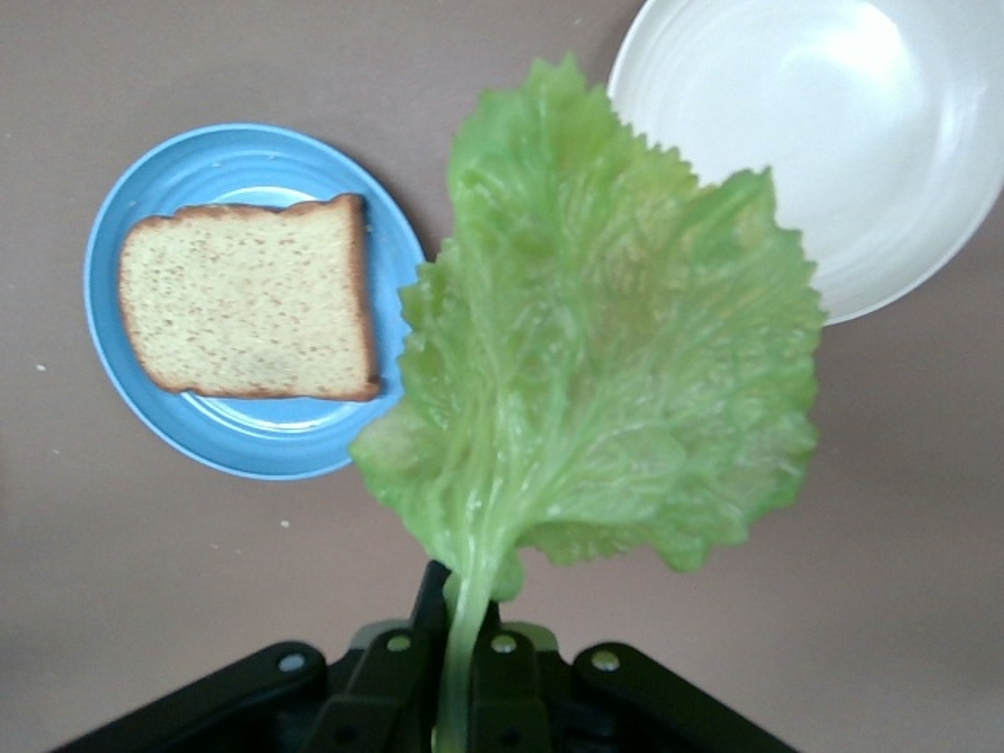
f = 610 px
narrower than 6 cm, the bread?
A) Yes B) No
B
Who's closer to the camera, the lettuce leaf or the plate at [239, 163]?
A) the plate B) the lettuce leaf
B
Estimate the distance from the camera to the bread.
A) 33 cm B) 16 cm
A
Judging from the image, how far is the bread at [245, 305] from the lettuce leaf at [615, 317]?
A) 13 cm B) 56 cm C) 114 cm D) 27 cm
D
